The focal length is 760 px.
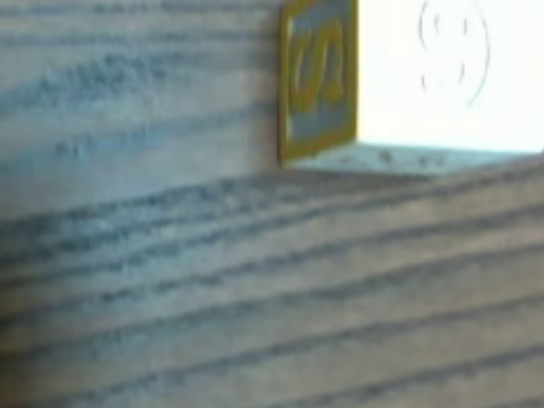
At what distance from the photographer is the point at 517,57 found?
0.13 meters

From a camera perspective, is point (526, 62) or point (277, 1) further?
point (277, 1)

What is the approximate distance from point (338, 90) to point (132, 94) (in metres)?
0.04

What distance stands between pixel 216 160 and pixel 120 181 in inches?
0.71

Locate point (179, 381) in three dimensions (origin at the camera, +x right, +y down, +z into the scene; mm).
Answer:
(-16, 31, 133)

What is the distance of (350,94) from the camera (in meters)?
0.12

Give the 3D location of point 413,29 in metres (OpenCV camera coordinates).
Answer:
(0.020, -0.026, 0.121)

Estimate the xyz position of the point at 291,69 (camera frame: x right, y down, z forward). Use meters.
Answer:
(0.003, -0.024, 0.139)

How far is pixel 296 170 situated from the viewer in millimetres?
144

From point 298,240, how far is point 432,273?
0.03 m

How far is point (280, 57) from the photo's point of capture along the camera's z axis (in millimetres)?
144

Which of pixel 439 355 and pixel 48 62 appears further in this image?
pixel 439 355

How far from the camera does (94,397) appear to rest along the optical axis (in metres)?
0.13

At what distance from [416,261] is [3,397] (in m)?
0.08

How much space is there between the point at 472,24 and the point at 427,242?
0.144ft

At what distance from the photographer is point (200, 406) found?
0.13 meters

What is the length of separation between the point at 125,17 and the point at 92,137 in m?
0.02

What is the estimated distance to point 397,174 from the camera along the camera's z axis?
0.15 meters

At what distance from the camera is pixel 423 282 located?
0.15m

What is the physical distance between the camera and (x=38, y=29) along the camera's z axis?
5.09 inches
